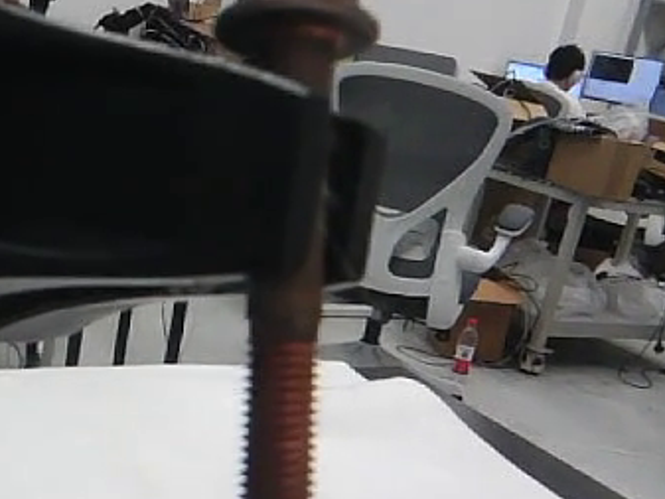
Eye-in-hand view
How long is the box @ (594, 166) in actual size?
[1] 0.76 m
[2] 0.30 m
[3] 0.48 m
[4] 0.19 m
Answer:
[2]
which is deeper the box @ (594, 166) or the copper bolt
[1] the copper bolt
[2] the box
Answer:
[2]
How wide is the box @ (594, 166), so I know how far to open the claw?
[1] 0.03 m
[2] 0.20 m
[3] 0.10 m
[4] 0.05 m
Answer:
[2]
Give the 3D distance separating the box @ (594, 166) and the copper bolt @ (296, 22).
[1] 3.64 m
[2] 5.96 m
Answer:
[1]
